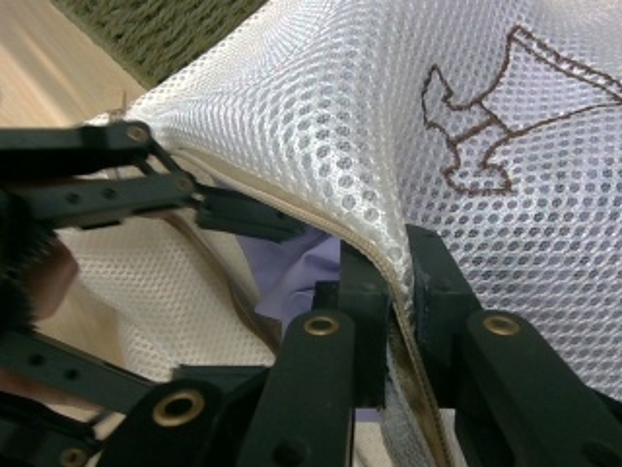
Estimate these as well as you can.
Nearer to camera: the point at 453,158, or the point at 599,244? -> the point at 599,244
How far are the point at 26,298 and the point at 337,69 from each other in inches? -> ~4.5 inches
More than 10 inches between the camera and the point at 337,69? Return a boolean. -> false
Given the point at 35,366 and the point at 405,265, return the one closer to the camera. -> the point at 405,265
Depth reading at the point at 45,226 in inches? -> ~5.7 inches
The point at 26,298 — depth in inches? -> ~5.2 inches
